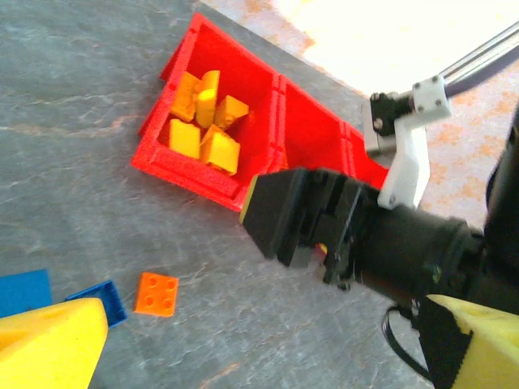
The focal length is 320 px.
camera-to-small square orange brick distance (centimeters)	26.4
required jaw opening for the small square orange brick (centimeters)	3.3
